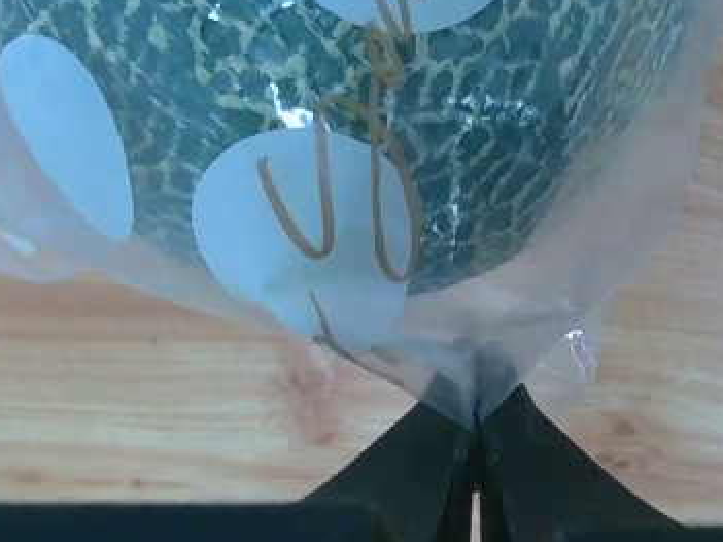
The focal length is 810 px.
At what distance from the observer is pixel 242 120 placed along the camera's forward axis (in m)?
0.090

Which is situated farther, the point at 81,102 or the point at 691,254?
the point at 691,254

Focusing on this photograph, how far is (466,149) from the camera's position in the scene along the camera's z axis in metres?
0.089

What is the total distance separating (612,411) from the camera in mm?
217

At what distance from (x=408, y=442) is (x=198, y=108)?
0.152 feet

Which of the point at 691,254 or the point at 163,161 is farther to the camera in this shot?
the point at 691,254

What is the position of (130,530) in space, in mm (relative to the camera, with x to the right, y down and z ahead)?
(-9, 11, 35)

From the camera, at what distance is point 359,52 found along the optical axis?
0.085 metres

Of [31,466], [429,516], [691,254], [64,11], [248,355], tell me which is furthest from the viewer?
[31,466]

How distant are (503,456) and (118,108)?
6.0cm

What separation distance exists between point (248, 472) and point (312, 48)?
19.2 cm

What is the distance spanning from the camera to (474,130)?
0.290ft

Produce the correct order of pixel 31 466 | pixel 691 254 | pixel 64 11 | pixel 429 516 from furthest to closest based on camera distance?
pixel 31 466, pixel 691 254, pixel 64 11, pixel 429 516

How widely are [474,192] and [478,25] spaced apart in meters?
0.019

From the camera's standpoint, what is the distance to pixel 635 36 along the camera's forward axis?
3.60 inches

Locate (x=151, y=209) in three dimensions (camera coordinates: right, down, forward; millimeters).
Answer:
(-24, -7, 100)

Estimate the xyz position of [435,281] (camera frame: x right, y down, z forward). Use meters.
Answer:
(0.009, 0.001, 0.098)

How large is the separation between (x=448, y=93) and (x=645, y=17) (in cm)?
2.7

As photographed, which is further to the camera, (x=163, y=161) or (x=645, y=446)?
(x=645, y=446)

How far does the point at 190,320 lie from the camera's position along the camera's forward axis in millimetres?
246

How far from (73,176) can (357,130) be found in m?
0.039

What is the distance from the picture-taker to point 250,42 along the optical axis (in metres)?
0.087

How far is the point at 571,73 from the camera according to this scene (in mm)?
88
